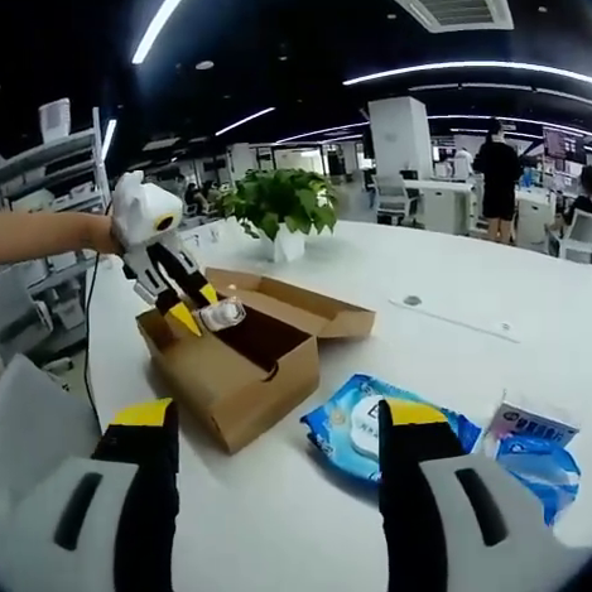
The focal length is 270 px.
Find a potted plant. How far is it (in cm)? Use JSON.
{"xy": [278, 206], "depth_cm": 72.6}
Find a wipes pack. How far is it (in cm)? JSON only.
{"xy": [342, 424], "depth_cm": 24.5}
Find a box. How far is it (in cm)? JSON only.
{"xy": [239, 404], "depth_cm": 24.8}
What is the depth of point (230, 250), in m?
1.076
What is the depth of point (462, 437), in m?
0.183
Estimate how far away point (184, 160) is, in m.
5.478
